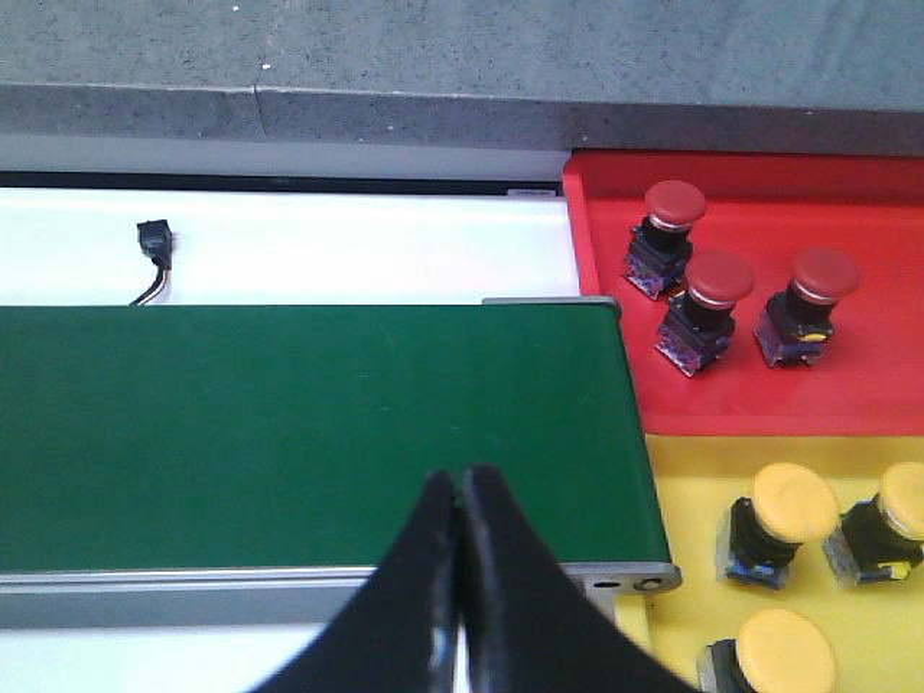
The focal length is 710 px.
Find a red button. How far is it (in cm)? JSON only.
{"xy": [719, 280], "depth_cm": 40.1}
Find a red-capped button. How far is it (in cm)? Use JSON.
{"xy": [674, 202], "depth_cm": 44.3}
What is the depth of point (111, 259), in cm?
50.7
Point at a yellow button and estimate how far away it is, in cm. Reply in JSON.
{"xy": [784, 653], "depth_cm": 27.7}
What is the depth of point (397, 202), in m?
0.556
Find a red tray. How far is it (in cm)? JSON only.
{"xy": [777, 205], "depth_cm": 55.3}
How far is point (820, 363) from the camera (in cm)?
45.8
